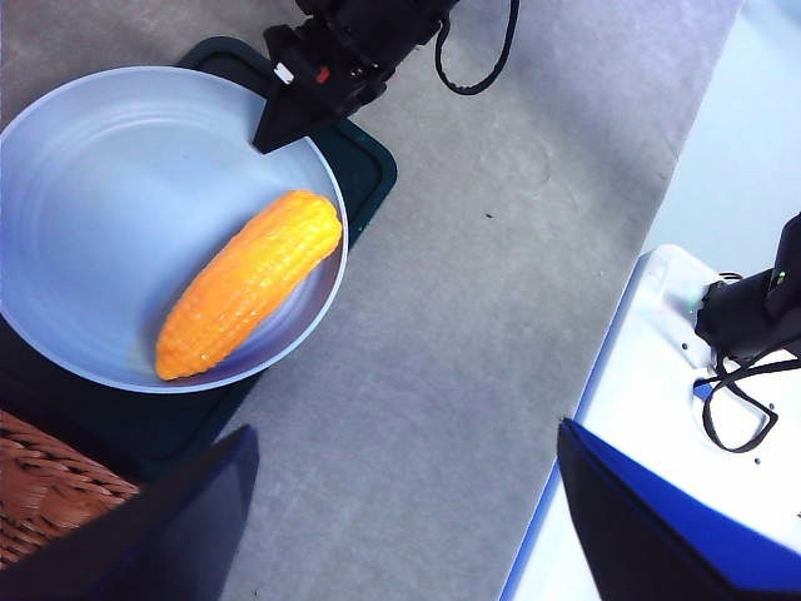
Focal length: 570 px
<question>How deep is the black tray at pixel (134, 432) relative to the fingertips, in the gripper's pointing direction, in cm?</question>
<answer>17.2</answer>
<question>does the tool need to go right to center on the black tray
Reply YES or NO.</question>
<answer>NO.</answer>
<question>I need the approach-axis distance from the fingertips to the brown wicker basket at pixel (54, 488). (in cm)</question>
<answer>11.4</answer>
<question>Based on this wrist cam shot, is the light-blue plate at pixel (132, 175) left of where the TCP is now? Reply YES or NO.</question>
<answer>YES.</answer>
